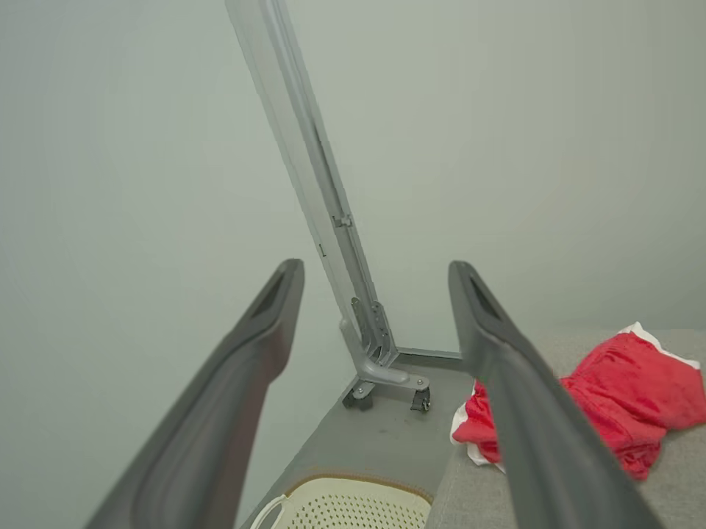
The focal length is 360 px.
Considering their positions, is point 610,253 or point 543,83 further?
point 610,253

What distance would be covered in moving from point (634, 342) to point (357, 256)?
69.8cm

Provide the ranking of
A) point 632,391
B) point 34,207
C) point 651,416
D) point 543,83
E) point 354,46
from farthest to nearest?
point 354,46 → point 543,83 → point 34,207 → point 632,391 → point 651,416

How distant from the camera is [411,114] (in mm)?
758

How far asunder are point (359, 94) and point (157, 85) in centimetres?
40.9

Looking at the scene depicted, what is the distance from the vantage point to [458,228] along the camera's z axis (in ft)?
2.676

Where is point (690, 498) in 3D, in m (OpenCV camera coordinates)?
(0.258, 0.180, 0.257)

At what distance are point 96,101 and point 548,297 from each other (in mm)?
918

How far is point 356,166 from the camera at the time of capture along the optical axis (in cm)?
89.2

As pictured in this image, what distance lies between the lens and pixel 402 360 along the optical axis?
43.10 inches

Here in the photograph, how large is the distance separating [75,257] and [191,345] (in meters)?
0.230

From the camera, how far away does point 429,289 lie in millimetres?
937

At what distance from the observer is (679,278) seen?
62.0cm

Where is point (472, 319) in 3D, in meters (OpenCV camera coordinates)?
(0.028, 0.013, 0.083)

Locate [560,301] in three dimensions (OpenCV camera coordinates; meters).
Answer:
(0.449, 0.080, 0.760)

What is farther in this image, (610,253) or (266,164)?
(266,164)

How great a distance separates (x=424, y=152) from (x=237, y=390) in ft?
2.568

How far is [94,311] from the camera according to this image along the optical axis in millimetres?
535

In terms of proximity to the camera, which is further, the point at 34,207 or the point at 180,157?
the point at 180,157

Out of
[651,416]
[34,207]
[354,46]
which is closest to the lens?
[651,416]

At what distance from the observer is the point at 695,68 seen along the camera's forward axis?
1.611 ft

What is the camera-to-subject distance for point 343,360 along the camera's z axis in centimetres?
98.5

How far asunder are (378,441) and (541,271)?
0.558 meters
